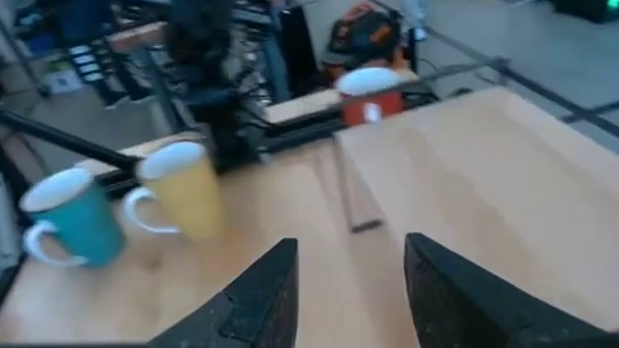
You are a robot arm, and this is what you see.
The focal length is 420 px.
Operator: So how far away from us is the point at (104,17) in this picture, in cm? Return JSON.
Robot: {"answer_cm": 208.9}
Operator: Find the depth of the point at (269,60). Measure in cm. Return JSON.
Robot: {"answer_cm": 213.2}
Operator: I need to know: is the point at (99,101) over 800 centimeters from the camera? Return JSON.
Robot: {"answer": false}
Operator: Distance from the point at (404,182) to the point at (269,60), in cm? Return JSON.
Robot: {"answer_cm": 189.0}
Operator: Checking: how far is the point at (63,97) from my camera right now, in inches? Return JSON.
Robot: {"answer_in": 151.4}
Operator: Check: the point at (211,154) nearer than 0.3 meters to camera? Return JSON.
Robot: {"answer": false}
